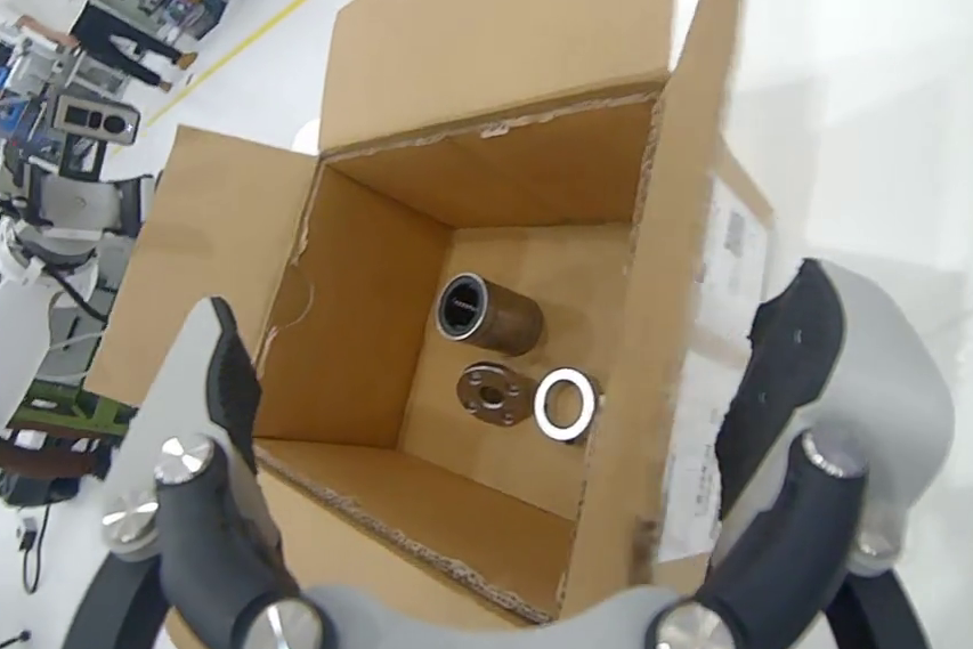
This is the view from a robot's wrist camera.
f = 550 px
**Tell me how wide the hollow metal cylinder located at (481, 315) is.**
48 mm.

**Roughly how long would you say the hollow metal cylinder located at (481, 315) is?**
85 mm.

**Tell me how far into the scene the hollow metal cylinder located at (481, 315) sits, measured from the camera.**
388 mm.

